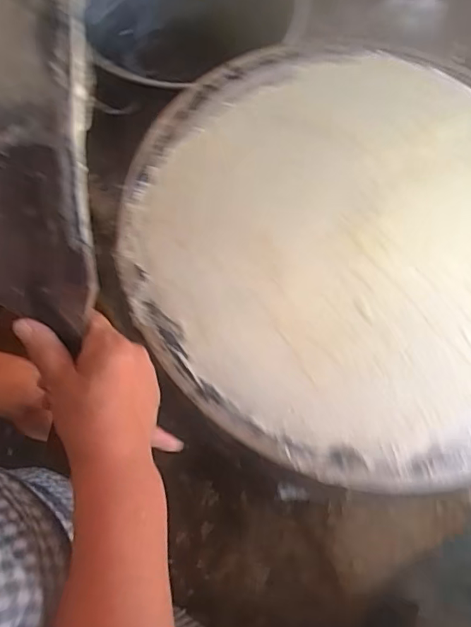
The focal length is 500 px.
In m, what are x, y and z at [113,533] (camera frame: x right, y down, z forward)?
(-0.066, 0.119, 0.274)

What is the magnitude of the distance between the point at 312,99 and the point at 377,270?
0.896 feet

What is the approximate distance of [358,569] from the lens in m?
1.033

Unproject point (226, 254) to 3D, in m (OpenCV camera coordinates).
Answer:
(-0.011, -0.072, 0.617)

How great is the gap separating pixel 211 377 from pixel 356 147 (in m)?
0.356

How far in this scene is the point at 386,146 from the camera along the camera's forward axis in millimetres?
660

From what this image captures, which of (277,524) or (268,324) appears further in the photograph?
(277,524)

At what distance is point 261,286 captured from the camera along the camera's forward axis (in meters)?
0.600

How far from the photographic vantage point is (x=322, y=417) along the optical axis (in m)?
0.558

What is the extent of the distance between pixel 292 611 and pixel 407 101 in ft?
3.424

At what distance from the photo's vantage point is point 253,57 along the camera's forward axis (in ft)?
2.445

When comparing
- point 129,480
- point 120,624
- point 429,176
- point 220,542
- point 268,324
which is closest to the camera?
point 120,624

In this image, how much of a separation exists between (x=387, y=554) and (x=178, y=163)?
2.871 feet

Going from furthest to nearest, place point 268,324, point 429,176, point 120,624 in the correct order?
point 429,176, point 268,324, point 120,624

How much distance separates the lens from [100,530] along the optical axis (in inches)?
10.93

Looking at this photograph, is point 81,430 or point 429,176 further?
point 429,176

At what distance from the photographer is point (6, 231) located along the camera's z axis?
1.029ft

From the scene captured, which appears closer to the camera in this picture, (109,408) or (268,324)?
(109,408)

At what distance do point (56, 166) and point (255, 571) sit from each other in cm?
110.7

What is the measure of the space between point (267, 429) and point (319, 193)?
29.4cm

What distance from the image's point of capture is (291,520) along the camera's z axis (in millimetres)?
1154

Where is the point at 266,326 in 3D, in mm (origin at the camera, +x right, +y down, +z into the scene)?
(36, 15, 584)

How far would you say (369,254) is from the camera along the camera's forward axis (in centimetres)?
61.0
